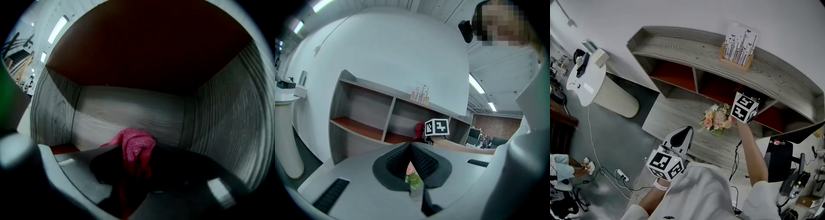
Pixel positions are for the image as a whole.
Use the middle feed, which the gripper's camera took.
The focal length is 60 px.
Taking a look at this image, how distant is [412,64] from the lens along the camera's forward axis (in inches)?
15.90

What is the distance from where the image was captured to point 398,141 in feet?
1.021

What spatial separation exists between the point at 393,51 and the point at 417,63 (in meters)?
0.205

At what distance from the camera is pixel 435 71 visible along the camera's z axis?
1.469ft

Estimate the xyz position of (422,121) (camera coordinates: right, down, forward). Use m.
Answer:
(0.072, 0.076, 0.437)

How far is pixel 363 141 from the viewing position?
13.51 inches

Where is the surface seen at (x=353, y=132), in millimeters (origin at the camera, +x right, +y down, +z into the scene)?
(-267, 101, 225)

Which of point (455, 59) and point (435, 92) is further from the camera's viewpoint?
point (455, 59)

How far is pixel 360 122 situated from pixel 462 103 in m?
0.847

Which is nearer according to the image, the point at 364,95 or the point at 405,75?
the point at 364,95

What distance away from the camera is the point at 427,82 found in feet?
1.421

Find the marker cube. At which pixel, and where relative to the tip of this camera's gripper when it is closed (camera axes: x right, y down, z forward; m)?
(439, 127), offset (0.095, 0.014, 0.125)

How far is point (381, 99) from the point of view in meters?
0.365

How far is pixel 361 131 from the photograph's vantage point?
0.259 meters

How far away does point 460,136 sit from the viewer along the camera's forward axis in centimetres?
44.3

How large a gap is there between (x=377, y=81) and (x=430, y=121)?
37.8 centimetres

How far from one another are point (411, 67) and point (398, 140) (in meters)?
0.473

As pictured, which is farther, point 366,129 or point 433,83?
point 433,83
